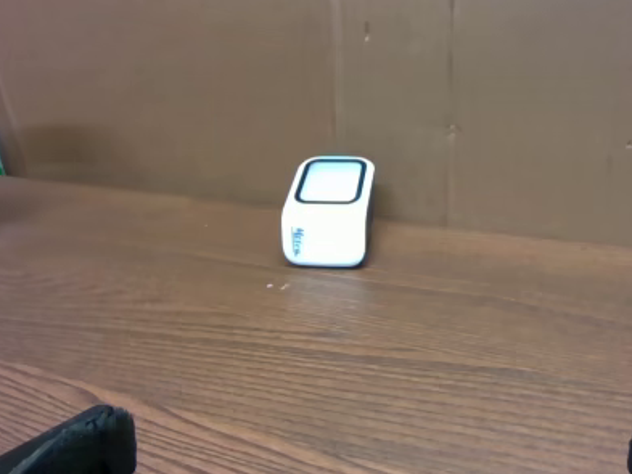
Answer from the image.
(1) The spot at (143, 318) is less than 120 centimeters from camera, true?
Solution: yes
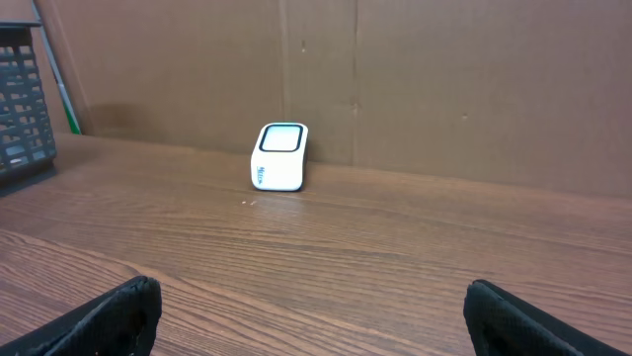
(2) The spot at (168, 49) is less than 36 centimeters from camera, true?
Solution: no
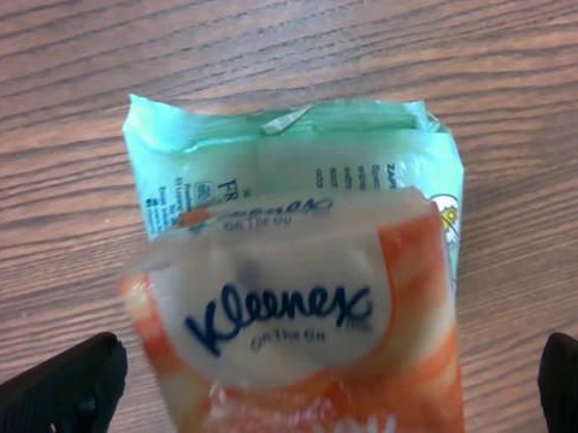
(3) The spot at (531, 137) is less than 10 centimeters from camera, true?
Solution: no
